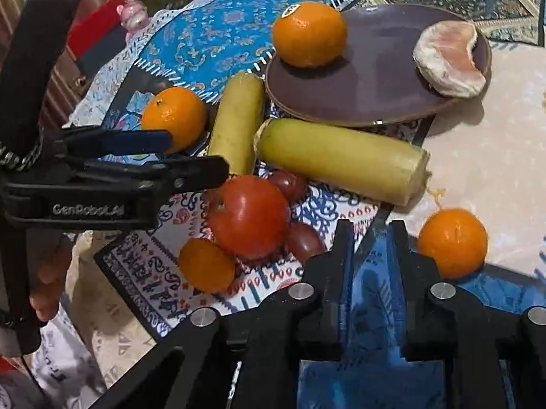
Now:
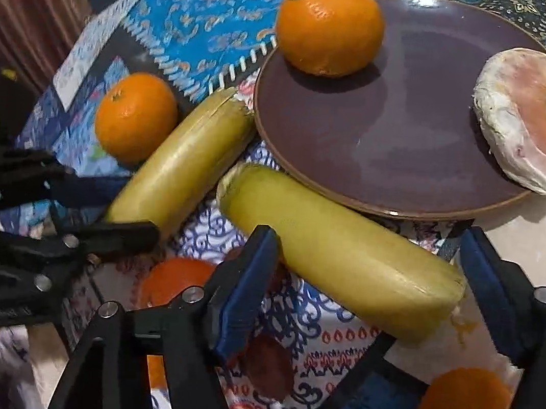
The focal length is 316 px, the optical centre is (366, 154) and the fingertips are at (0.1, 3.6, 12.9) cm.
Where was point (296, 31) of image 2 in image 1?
[288, 39]
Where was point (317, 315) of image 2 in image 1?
[334, 206]
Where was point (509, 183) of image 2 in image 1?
[444, 98]
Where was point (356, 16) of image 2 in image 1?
[327, 22]
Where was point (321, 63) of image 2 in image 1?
[308, 57]
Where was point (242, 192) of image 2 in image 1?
[272, 134]
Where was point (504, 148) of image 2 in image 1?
[435, 76]
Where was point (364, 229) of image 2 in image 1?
[356, 133]
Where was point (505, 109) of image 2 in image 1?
[433, 56]
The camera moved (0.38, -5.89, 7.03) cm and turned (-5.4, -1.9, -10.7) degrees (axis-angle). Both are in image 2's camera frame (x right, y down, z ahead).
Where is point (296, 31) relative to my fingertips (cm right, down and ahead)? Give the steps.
Match in image 1: (288, 39)
Lens distortion: too large to triangulate
Estimated depth ≈ 16.1 cm
Right of the camera ≈ -3.8 cm
Down from the camera ≈ -6.8 cm
From the fingertips = (right, down, depth) - fingertips = (-3.8, -6.8, 16.1) - (0.1, 3.6, 12.9) = (-3.9, -10.4, 3.2) cm
Between the fingers? no
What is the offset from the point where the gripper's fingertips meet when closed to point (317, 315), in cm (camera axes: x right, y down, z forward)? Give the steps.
Match in image 1: (334, 206)
Lens distortion: too large to triangulate
Estimated depth ≈ 12.1 cm
Right of the camera ≈ -2.1 cm
Down from the camera ≈ 6.8 cm
From the fingertips = (right, down, depth) - fingertips = (-2.1, 6.8, 12.1) - (0.1, 3.6, 12.9) = (-2.2, 3.2, -0.8) cm
Between the fingers? no
